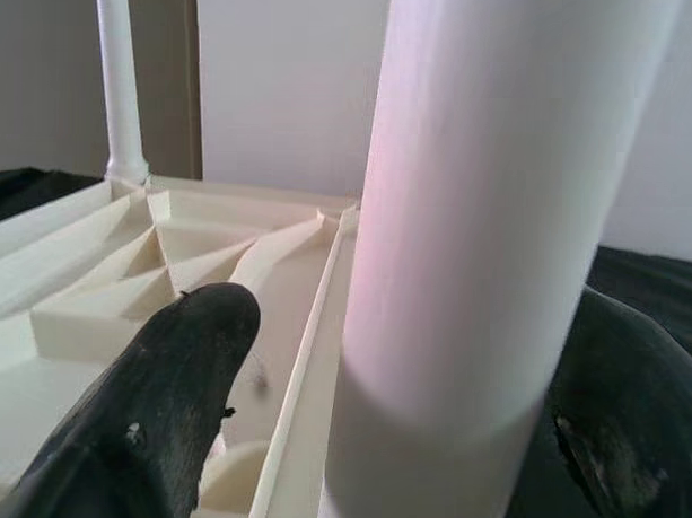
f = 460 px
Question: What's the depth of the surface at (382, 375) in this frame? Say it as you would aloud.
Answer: Seven centimetres.

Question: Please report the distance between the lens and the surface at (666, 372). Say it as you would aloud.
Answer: Six centimetres.

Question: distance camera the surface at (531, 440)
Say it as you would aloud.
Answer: Seven centimetres.

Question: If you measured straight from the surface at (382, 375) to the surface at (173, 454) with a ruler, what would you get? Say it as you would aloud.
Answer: Three centimetres.

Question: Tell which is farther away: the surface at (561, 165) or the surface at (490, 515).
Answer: The surface at (490, 515).

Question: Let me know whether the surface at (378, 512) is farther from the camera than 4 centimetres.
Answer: Yep.

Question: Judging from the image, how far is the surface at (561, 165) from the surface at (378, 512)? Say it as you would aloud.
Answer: Six centimetres.

